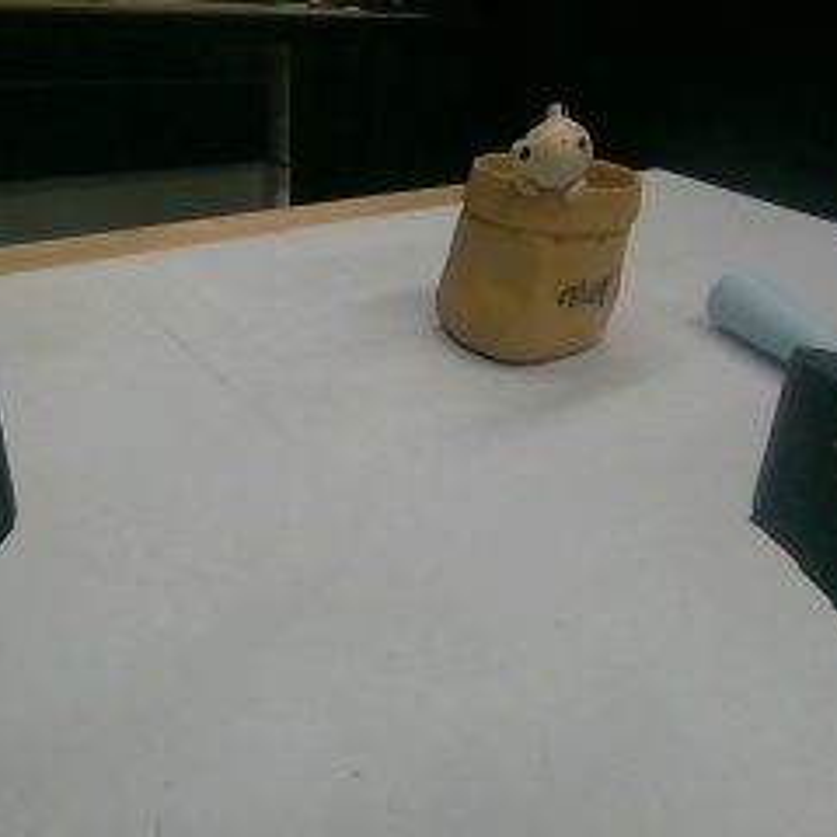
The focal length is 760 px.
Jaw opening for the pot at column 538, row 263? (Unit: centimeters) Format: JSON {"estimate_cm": 7.3}
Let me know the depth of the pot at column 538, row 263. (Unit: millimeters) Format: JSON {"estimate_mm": 314}
